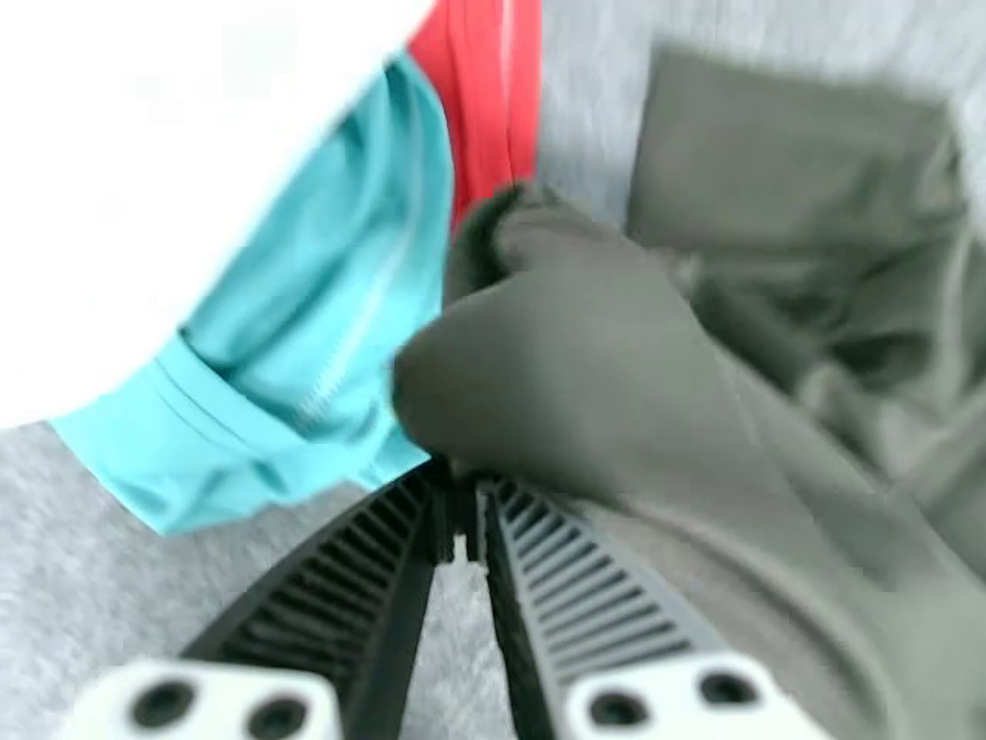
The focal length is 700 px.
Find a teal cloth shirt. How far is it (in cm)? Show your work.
Location: (262, 409)
Edges: (154, 527), (448, 218)
Size in pixels = sqrt((448 - 154)^2 + (527 - 218)^2) = 427 px
True size: about 13.3 cm
Depth = focal length * true size / size in pixels = 700 * 13.3 / 427 = 21.8 cm
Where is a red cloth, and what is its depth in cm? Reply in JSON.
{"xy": [478, 47], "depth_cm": 22.6}
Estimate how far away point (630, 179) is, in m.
0.246
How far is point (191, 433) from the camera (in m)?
0.196
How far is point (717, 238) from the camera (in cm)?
24.7
